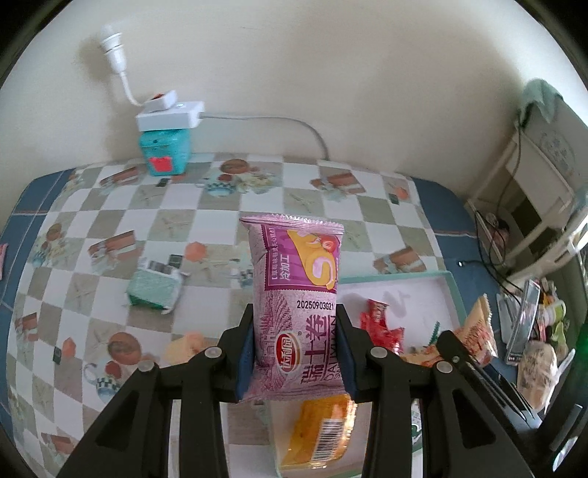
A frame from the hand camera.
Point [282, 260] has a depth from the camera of 10 cm.
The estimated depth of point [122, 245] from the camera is 26 cm.
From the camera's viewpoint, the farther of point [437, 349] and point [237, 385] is point [437, 349].
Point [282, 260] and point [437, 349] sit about 15 cm from each other.
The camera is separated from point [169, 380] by 6 cm.
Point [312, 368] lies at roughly 9 cm from the camera.
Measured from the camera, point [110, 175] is 33 cm away.
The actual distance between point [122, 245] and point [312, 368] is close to 32 cm.
